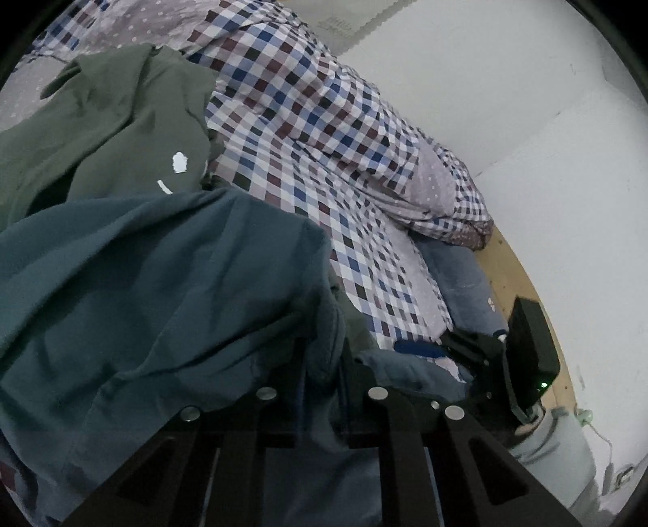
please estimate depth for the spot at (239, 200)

Estimated at 120 millimeters.

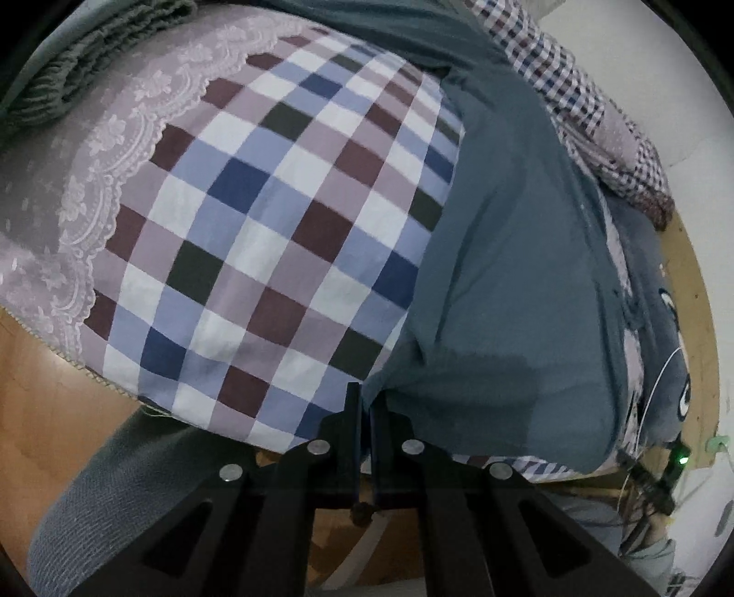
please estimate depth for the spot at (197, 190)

Estimated at 134 millimeters.

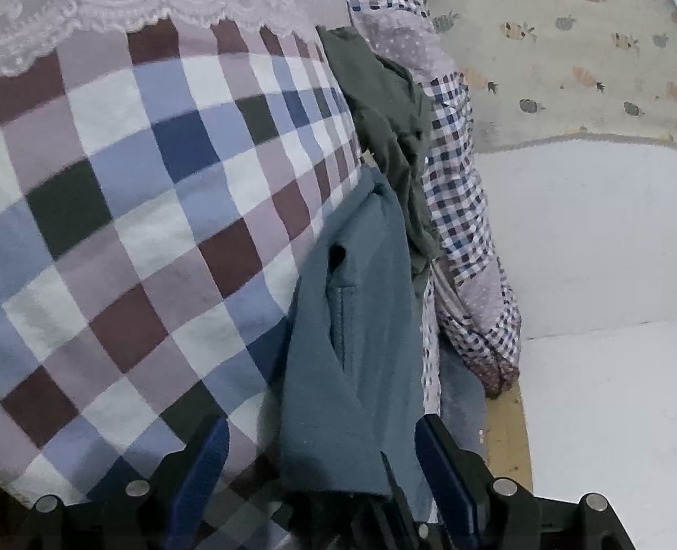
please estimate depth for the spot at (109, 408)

Estimated at 80 millimeters.

